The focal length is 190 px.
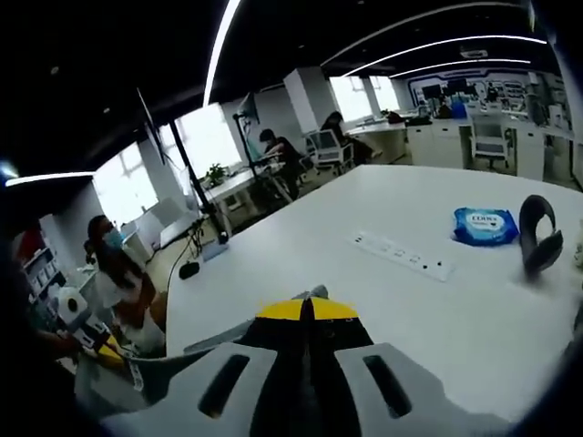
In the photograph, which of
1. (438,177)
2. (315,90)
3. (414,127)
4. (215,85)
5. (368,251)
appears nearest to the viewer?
(368,251)

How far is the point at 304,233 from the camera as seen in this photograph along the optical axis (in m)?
0.63

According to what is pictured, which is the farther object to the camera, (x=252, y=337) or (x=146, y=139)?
(x=146, y=139)

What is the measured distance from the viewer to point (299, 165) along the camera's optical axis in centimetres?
290.3

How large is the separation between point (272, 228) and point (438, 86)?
590.2 centimetres

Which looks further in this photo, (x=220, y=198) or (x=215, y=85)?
(x=215, y=85)

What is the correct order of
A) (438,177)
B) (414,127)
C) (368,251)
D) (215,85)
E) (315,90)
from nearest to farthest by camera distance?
(368,251), (438,177), (414,127), (215,85), (315,90)

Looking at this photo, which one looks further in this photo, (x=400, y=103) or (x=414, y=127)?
(x=400, y=103)

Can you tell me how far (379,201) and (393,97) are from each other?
21.260 feet

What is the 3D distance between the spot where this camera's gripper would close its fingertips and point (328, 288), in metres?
0.28

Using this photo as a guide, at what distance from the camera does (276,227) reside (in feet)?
2.44

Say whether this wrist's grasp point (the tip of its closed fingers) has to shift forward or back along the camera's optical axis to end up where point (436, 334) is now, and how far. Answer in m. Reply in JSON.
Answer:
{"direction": "forward", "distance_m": 0.067}

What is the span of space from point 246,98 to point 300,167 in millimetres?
1479

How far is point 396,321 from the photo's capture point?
25.2 centimetres

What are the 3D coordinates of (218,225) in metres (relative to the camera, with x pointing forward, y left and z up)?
(1.001, 0.465, -0.072)

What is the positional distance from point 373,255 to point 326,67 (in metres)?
5.39

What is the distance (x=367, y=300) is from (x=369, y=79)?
22.130 feet

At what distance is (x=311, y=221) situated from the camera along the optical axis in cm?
68.8

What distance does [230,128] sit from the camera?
413.0 cm

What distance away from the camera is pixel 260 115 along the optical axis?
4.28 metres

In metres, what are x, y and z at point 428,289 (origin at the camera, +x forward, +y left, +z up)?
(0.275, -0.232, -0.142)

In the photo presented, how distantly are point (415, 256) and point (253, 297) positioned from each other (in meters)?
0.39

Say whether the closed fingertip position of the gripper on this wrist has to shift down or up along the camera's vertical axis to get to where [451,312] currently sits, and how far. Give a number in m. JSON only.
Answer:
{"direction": "down", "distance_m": 0.110}

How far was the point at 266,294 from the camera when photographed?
0.42 metres

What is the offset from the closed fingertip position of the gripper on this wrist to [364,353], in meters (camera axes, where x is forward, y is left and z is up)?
(-0.072, -0.012, 0.002)

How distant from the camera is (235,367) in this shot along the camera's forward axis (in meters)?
0.05

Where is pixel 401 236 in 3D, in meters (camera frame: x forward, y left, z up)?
(0.440, -0.252, -0.061)
